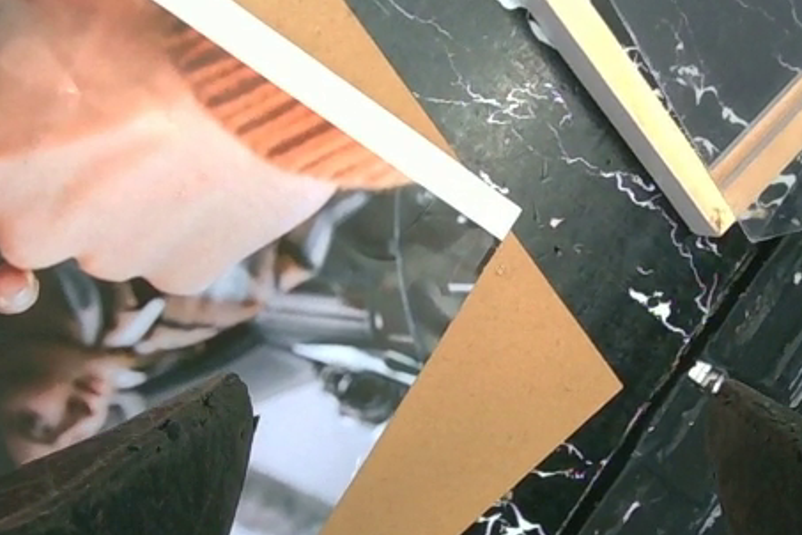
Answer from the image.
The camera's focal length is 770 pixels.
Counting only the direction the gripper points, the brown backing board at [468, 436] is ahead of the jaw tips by 9.2 cm.
